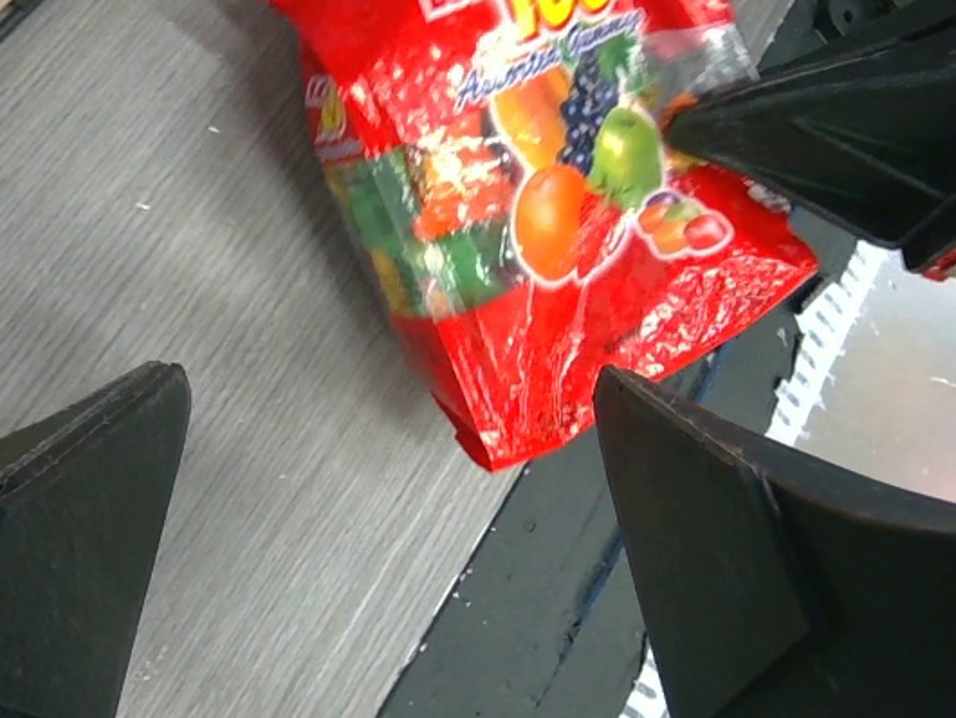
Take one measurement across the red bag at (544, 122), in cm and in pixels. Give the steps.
Physical span ≈ 13.5 cm
Endpoints: (333, 194), (743, 55)
Span in the image = √((743 − 333)² + (194 − 55)²) = 433 px
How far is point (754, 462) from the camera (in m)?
0.09
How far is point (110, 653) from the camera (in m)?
0.11
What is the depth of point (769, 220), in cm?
23.5
